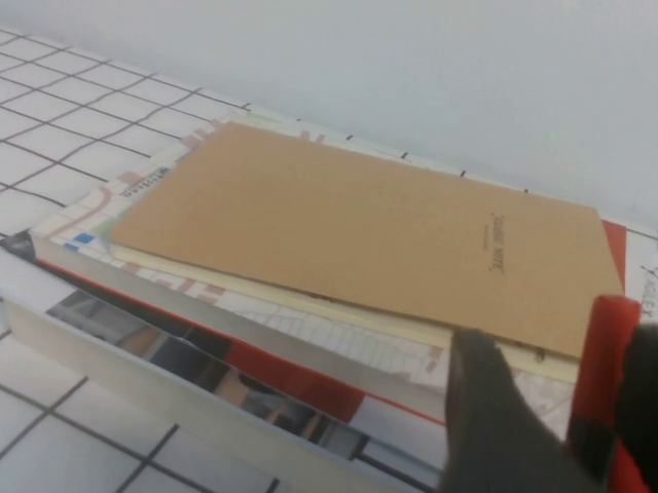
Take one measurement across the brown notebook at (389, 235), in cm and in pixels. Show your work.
True size ~ 20.9 cm
Edges: (164, 178), (618, 294)
Size in the image = sqrt((618 - 164)**2 + (294 - 178)**2) = 469 px
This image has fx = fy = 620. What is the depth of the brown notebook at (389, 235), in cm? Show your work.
Distance from the camera = focal length * true size / size in the image = 620 * 20.9 / 469 = 27.6 cm
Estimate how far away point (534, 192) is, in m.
0.463
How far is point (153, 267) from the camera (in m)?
0.245
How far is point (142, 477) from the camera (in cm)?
23.5
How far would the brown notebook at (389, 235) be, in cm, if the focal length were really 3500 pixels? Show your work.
Distance from the camera = focal length * true size / size in the image = 3500 * 20.9 / 469 = 156.0 cm
